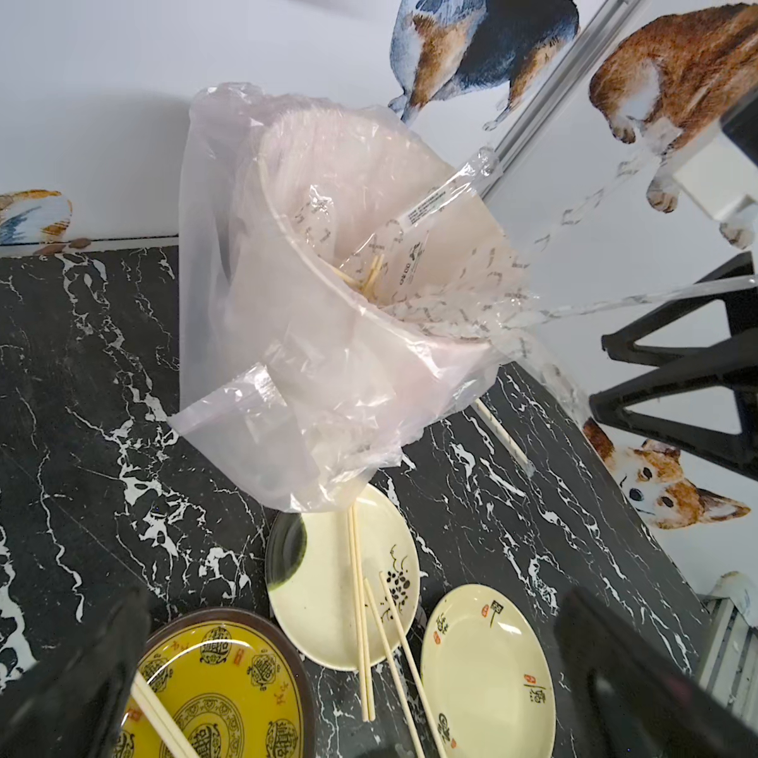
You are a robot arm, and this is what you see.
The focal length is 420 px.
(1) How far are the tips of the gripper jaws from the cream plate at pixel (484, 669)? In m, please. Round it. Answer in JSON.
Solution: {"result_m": 0.39}
